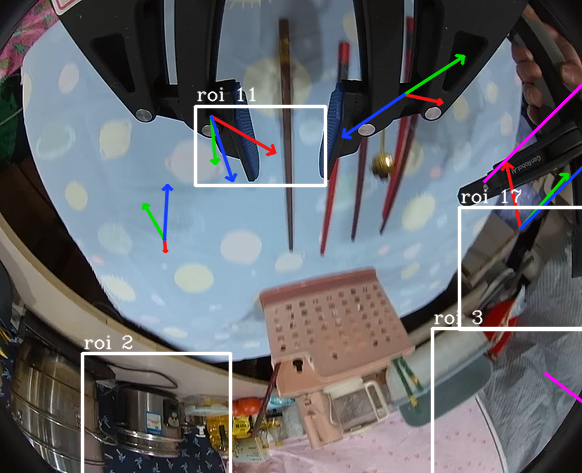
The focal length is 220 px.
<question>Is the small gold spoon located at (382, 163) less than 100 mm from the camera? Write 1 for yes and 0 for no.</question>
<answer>0</answer>
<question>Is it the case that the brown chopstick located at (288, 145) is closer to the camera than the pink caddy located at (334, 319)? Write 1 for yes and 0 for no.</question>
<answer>1</answer>
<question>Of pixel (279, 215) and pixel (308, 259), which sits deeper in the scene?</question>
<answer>Pixel (308, 259), by depth.</answer>
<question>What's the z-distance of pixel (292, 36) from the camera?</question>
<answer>Somewhere near 130 mm.</answer>
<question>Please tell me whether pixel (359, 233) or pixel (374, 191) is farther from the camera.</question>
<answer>I'd go with pixel (359, 233).</answer>
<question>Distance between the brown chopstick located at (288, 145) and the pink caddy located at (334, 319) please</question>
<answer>Straight line: 221 mm.</answer>
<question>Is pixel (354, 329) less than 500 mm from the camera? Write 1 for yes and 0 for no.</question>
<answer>1</answer>
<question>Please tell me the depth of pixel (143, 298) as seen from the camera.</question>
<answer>Maybe 277 mm.</answer>
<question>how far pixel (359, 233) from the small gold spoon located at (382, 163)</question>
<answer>Around 103 mm.</answer>
